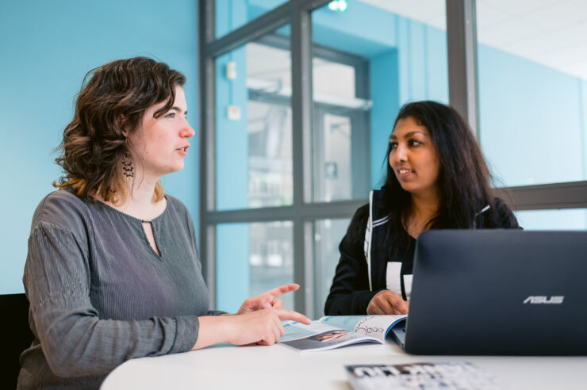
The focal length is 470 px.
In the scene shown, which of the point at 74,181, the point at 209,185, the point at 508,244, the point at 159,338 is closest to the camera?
the point at 508,244

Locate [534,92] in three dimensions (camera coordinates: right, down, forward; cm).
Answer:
(105, -45, 205)

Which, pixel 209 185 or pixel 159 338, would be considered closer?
pixel 159 338

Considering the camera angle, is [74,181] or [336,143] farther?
[336,143]

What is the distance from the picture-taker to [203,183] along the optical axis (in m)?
3.82

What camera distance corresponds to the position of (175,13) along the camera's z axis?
3709mm

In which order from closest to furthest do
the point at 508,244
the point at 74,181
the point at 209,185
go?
the point at 508,244, the point at 74,181, the point at 209,185

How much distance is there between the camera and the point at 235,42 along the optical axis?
11.8 ft

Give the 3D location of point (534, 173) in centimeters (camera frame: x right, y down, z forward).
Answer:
(102, -9, 200)

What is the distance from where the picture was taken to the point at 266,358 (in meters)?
0.88

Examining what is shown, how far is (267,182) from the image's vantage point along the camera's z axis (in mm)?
3629

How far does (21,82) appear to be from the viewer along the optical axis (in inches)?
117

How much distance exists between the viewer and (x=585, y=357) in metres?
0.85

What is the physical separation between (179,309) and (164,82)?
2.05 feet

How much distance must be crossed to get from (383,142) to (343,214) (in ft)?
2.42

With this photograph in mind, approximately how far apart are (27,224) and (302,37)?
2117 millimetres

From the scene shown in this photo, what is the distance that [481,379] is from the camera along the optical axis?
2.10 ft

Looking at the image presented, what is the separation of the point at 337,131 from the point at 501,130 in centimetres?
130

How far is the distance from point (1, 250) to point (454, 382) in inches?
118

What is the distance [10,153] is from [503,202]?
2817 millimetres

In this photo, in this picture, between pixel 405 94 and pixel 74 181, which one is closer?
pixel 74 181

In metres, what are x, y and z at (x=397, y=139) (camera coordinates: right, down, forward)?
(0.38, -0.21, 1.73)

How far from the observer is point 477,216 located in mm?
1569
